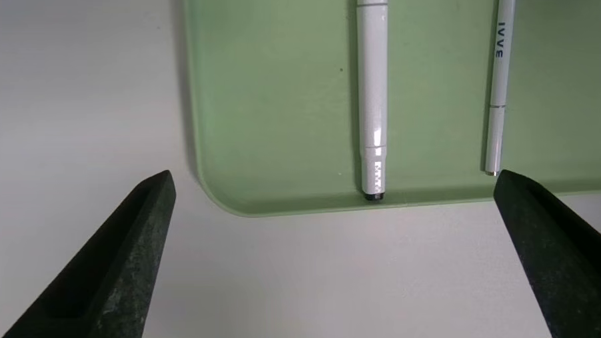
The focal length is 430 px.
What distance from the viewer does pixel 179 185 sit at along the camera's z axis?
266mm

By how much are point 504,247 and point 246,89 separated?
22.7cm

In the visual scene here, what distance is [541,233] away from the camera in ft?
0.32

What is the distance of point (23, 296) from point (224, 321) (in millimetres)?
132

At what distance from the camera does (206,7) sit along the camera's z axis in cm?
23.9

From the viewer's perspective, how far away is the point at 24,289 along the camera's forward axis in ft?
0.88

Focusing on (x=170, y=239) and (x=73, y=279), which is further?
(x=170, y=239)

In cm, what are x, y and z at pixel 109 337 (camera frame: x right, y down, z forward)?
(-3.5, 3.1, 7.6)

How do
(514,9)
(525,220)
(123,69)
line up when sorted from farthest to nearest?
(514,9), (123,69), (525,220)

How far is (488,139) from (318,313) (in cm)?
17.1

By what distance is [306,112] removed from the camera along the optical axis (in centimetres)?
26.6

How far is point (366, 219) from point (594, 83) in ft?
0.59

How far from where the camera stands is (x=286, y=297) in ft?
1.00

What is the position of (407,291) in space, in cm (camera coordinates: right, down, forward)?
(8.1, 9.3, 32.2)

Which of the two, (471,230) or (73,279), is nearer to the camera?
(73,279)

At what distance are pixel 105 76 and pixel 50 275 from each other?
0.13 meters

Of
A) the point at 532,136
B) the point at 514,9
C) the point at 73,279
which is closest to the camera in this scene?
the point at 73,279

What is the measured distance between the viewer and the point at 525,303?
347mm

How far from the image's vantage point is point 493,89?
27.9 cm

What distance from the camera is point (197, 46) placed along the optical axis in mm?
244

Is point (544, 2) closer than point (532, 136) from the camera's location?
Yes

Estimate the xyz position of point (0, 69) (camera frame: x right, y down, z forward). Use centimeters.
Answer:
(-16.1, -5.3, 23.1)

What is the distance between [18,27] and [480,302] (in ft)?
1.19
